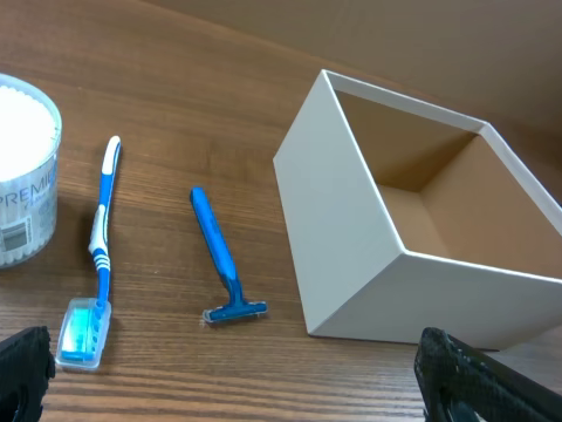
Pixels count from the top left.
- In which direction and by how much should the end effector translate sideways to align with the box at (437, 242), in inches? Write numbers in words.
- eight inches to the right
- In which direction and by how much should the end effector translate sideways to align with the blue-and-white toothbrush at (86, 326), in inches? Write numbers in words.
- three inches to the left
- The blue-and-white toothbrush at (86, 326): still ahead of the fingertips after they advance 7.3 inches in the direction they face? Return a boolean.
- false
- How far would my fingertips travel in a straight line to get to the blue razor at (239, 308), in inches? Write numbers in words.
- six inches
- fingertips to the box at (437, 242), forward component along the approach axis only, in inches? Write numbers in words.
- ten inches
